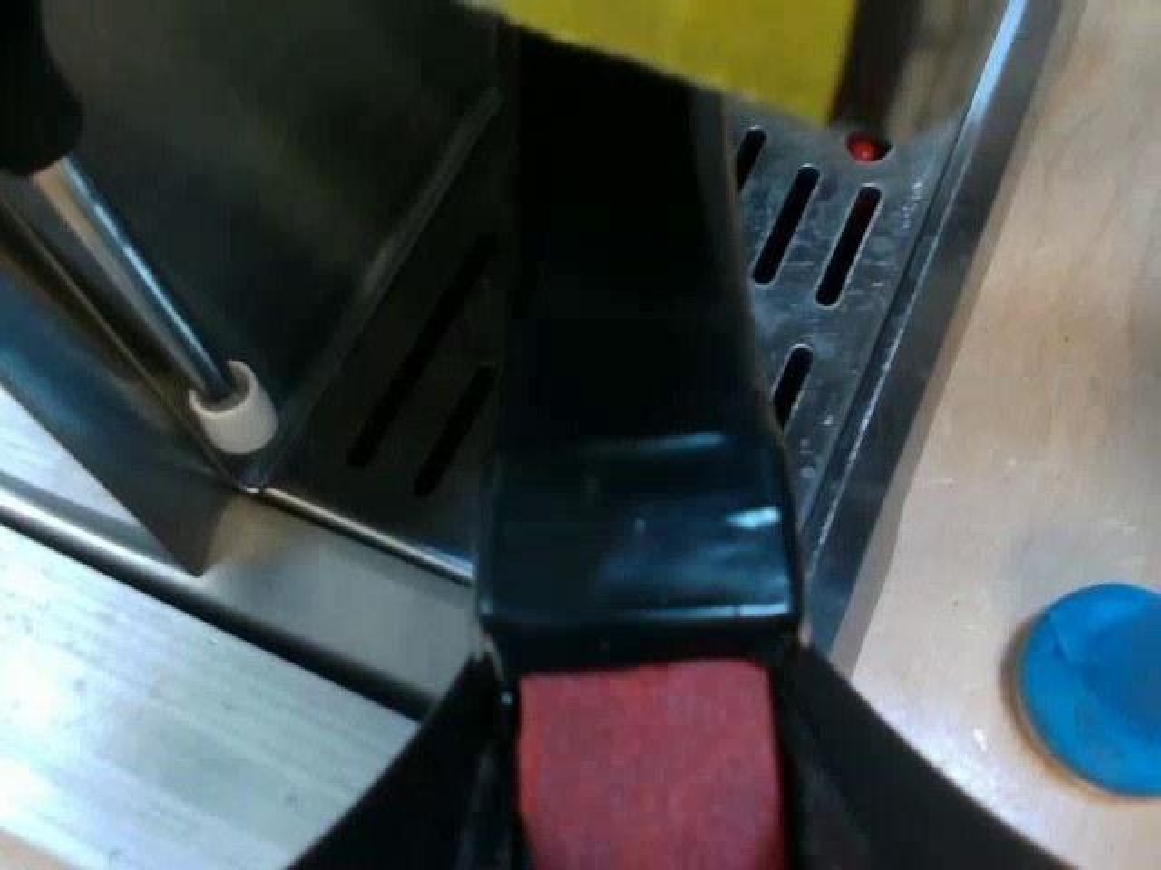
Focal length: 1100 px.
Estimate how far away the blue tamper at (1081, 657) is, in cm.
25.5
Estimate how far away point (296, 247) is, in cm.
21.7
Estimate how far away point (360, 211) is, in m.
0.24
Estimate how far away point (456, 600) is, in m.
0.22
